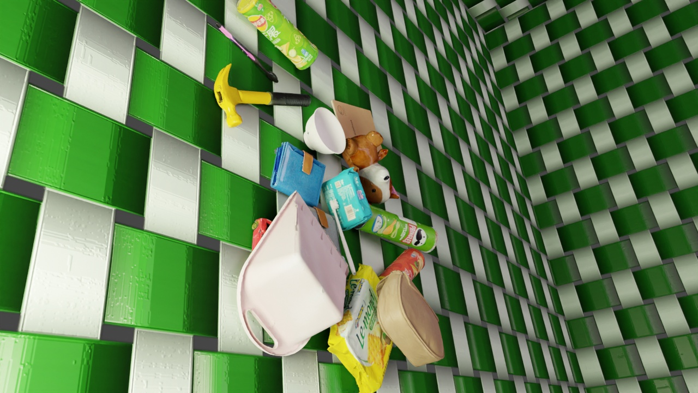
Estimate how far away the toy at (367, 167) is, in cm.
129.0
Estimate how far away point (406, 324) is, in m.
1.016
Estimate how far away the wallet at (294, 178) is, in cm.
108.0
